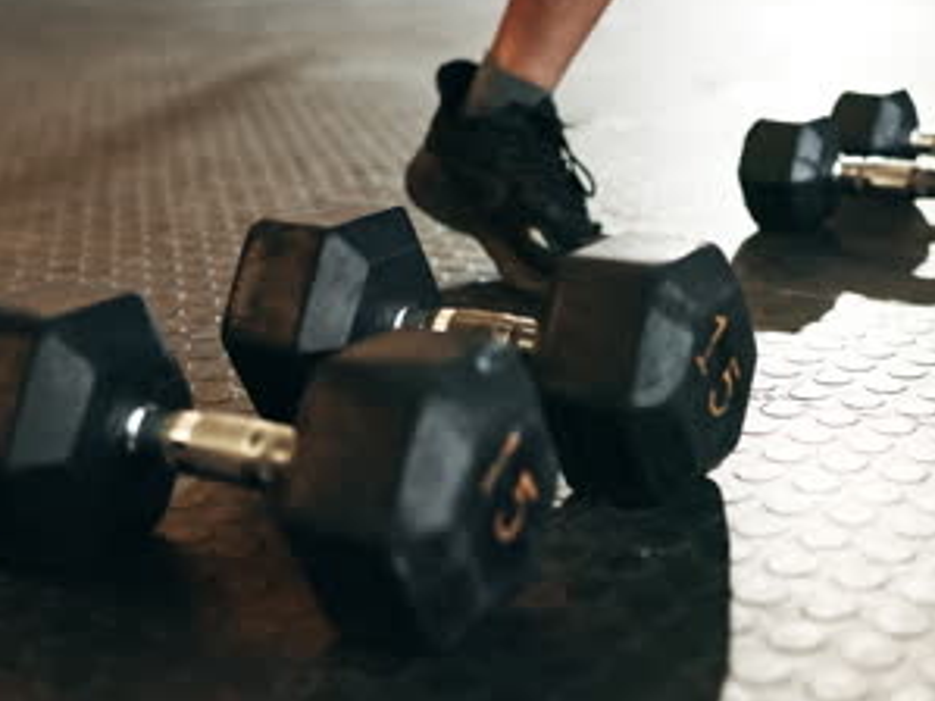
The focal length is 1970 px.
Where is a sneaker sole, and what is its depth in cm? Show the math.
Pixel: (467, 220)
Opposite edges: (411, 164), (542, 292)
Size in pixels = sqrt((542 - 411)^2 + (292 - 164)^2) = 183 px
Actual size: about 15.4 cm
Distance = focal length * actual size / size in pixels = 1970 * 15.4 / 183 = 165.8 cm
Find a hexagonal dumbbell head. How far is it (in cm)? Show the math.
Pixel: (417, 483)
Opposite edges: (389, 633), (445, 336)
Size in pixels = sqrt((445 - 389)^2 + (633 - 336)^2) = 302 px
Actual size: about 15.7 cm
Distance = focal length * actual size / size in pixels = 1970 * 15.7 / 302 = 102.4 cm
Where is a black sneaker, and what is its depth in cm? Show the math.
Pixel: (505, 183)
Opposite edges: (436, 79), (564, 255)
Size in pixels = sqrt((564 - 436)^2 + (255 - 79)^2) = 218 px
Actual size: about 17.8 cm
Distance = focal length * actual size / size in pixels = 1970 * 17.8 / 218 = 160.9 cm
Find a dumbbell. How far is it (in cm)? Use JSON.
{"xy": [336, 477], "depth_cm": 101.7}
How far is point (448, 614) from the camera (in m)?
1.037
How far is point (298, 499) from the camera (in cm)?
102.5
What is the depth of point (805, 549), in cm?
118.0
